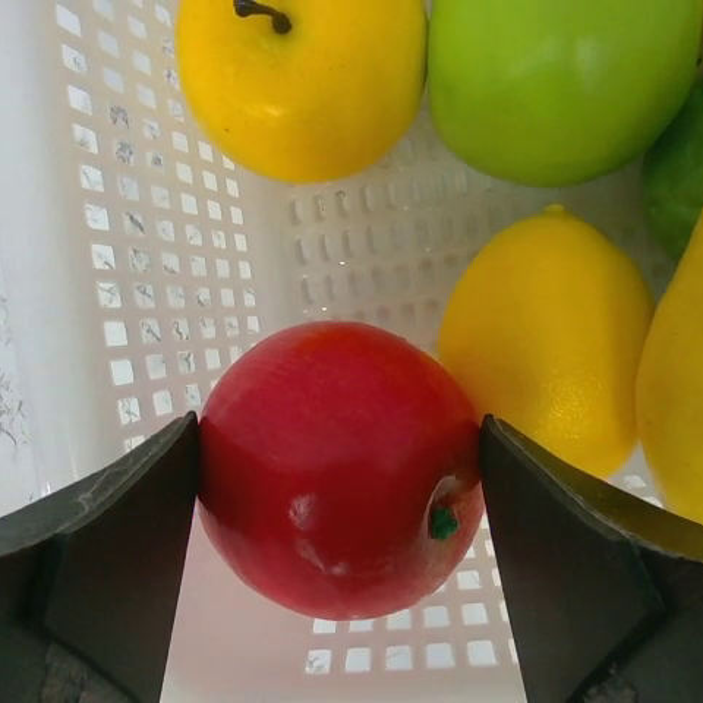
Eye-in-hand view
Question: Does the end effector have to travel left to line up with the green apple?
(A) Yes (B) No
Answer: B

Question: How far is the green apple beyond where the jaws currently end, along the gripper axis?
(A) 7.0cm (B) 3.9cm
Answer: A

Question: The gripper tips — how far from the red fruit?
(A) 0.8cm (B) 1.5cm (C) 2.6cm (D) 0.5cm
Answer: C

